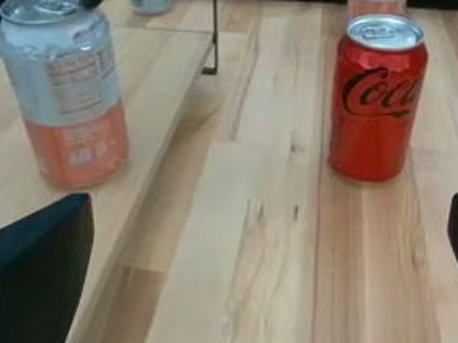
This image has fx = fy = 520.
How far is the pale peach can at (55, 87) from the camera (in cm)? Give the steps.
Actual span ≈ 6.3 cm
Endpoints: (16, 96), (118, 75)
Span in the image = √((118 - 16)² + (96 - 75)²) = 104 px
Depth = focal length × actual span / span in the image = 520 × 6.3 / 104 = 31.5 cm
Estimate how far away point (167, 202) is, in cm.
40.6
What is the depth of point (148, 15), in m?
0.691
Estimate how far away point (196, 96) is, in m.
0.530
